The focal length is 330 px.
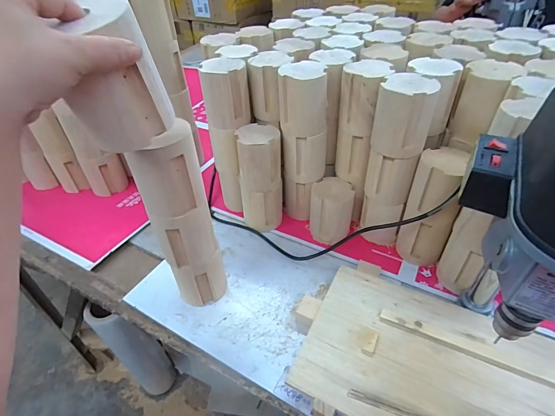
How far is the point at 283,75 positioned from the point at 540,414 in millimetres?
547

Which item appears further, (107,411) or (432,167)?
(107,411)

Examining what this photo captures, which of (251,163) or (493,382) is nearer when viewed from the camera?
(493,382)

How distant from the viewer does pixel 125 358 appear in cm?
90.5

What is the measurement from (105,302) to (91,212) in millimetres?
240

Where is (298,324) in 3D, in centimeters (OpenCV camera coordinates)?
(3.2, 18.2, 50.8)

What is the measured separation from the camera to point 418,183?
0.510m

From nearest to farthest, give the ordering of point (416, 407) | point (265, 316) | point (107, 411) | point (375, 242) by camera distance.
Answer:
point (416, 407) → point (265, 316) → point (375, 242) → point (107, 411)

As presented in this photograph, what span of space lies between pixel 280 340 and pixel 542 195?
0.381 m

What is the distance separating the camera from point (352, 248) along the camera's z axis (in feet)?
2.002

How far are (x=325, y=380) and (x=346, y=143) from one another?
0.373m

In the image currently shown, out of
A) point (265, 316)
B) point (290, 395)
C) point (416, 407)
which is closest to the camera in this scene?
point (416, 407)

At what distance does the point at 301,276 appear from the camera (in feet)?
1.896

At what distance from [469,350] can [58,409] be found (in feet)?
4.157

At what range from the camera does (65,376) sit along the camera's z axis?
3.810 feet

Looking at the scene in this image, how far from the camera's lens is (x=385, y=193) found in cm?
55.4

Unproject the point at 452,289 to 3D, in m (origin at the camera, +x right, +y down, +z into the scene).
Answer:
(0.283, 0.132, 0.528)

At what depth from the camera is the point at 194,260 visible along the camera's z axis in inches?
18.25

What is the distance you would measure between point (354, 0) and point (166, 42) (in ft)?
5.770

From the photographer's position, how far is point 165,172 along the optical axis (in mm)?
377

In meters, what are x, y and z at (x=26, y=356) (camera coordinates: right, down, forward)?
(-0.926, 0.546, 1.202)

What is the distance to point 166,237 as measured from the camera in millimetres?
433

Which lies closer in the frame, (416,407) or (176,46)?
(416,407)
